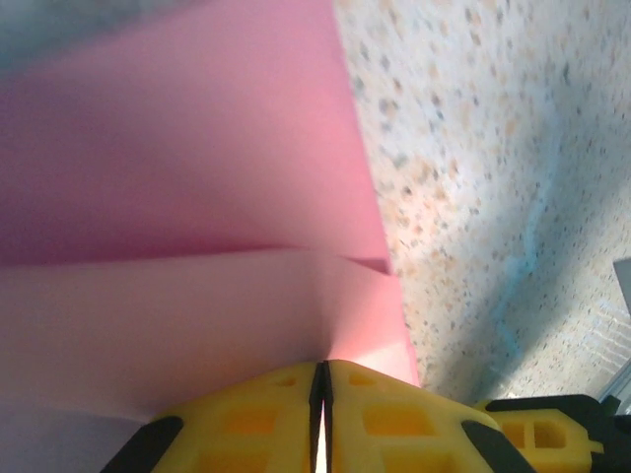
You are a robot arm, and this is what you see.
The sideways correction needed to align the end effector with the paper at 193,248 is 0.02 metres to the left.
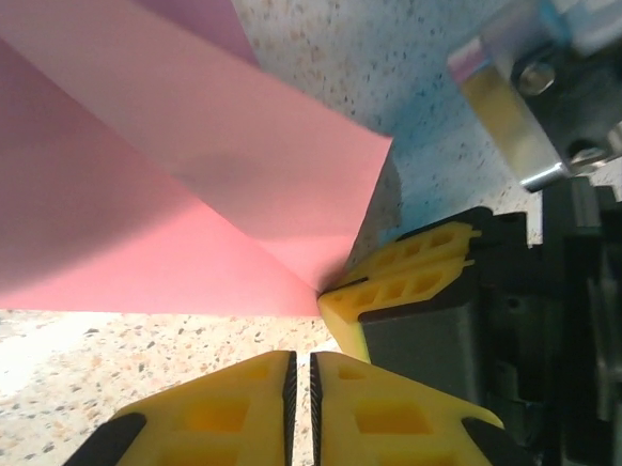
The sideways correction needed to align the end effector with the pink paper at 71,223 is 0.06 metres to the left.
